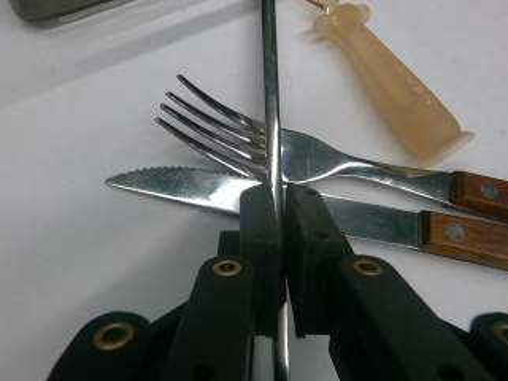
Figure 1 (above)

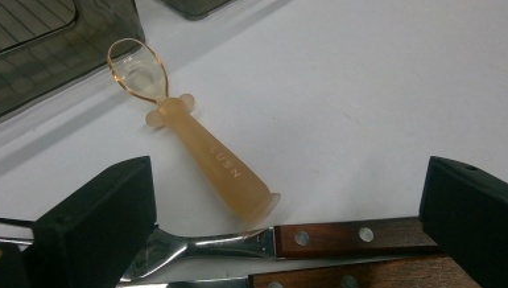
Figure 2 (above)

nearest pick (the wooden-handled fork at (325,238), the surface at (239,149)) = The wooden-handled fork at (325,238)
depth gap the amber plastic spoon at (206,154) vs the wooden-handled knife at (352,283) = 26 mm
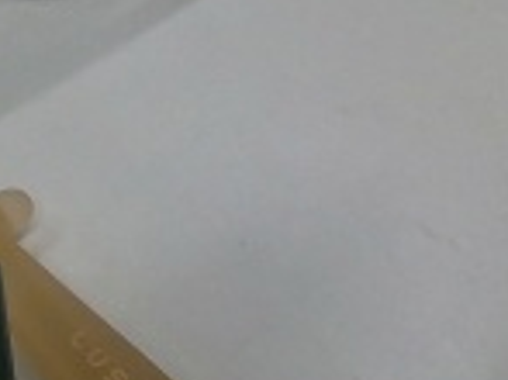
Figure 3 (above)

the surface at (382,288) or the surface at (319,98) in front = The surface at (382,288)
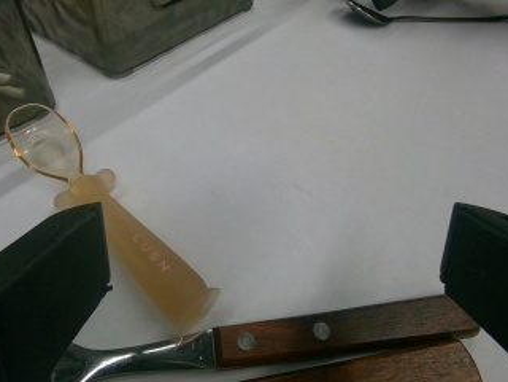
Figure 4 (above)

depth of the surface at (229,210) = 160 mm
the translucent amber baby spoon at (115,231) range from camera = 130 mm
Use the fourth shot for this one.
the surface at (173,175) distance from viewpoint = 168 mm
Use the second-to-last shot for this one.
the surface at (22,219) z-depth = 163 mm
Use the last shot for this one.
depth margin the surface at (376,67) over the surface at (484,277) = 179 mm
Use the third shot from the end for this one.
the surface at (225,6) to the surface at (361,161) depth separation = 74 mm
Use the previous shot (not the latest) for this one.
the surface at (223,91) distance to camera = 199 mm
